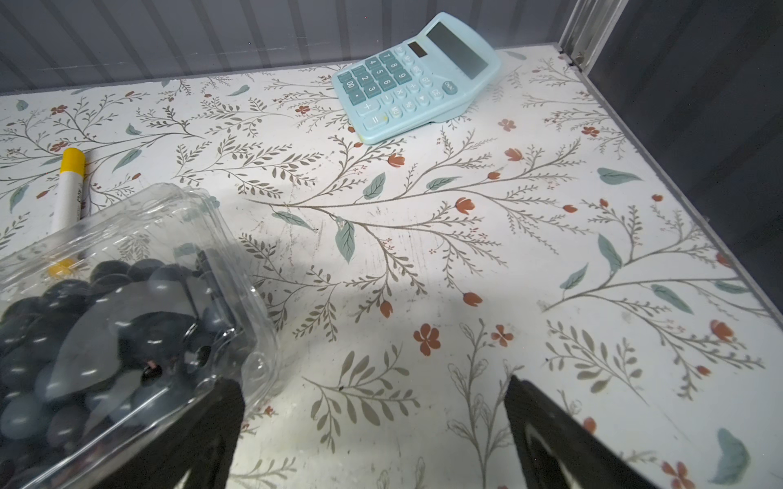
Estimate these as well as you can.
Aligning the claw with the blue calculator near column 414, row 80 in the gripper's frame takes 3.3 centimetres right and 9.9 centimetres up.
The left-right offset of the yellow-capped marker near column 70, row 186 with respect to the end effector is 27.3 centimetres left.
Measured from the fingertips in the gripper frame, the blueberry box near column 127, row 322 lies 10.5 centimetres left, 0.8 centimetres up and 2.4 centimetres forward.
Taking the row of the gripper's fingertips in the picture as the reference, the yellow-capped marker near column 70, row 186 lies above it.
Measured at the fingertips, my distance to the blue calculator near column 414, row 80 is 27.0 centimetres.
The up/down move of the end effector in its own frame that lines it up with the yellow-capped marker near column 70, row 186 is 2.0 centimetres up.
